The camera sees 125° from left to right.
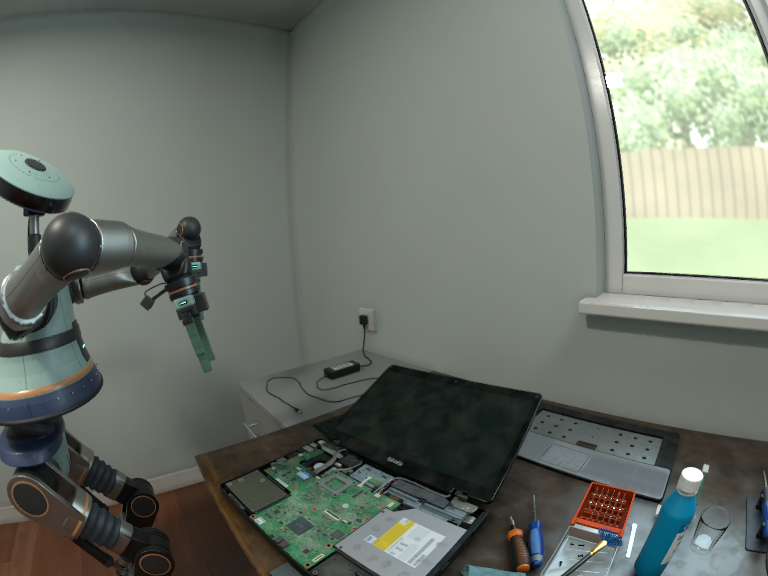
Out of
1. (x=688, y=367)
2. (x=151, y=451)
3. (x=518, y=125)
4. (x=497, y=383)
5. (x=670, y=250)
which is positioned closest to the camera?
(x=688, y=367)

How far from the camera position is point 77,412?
1101 millimetres

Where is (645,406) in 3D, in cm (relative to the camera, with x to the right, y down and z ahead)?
(62.4, 28.3, 64.1)

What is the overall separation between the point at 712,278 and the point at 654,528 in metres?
0.639

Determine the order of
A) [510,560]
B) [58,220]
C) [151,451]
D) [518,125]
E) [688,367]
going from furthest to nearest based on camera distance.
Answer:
[151,451]
[518,125]
[688,367]
[510,560]
[58,220]

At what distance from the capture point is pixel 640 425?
1.883ft

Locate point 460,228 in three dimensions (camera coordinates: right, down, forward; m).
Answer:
(0.227, -0.177, 1.015)

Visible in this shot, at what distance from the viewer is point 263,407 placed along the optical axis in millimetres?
933

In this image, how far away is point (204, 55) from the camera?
137.7 centimetres

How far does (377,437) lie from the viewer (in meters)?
0.624

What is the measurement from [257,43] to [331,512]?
2138mm

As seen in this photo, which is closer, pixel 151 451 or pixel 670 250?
pixel 151 451

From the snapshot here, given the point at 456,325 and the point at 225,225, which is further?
the point at 225,225

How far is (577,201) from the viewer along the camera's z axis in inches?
28.90

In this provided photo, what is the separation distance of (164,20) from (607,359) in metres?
2.337

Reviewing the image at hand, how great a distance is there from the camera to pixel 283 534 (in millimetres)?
399

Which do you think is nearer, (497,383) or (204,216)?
(497,383)

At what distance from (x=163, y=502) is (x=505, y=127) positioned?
2118mm

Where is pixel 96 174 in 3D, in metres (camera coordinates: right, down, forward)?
(-1.276, -0.504, 1.132)

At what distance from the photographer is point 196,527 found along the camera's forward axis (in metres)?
1.153

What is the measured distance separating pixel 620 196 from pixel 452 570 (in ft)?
2.838

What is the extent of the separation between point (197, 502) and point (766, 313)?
2.163 meters

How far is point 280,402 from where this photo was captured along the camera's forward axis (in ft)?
3.148
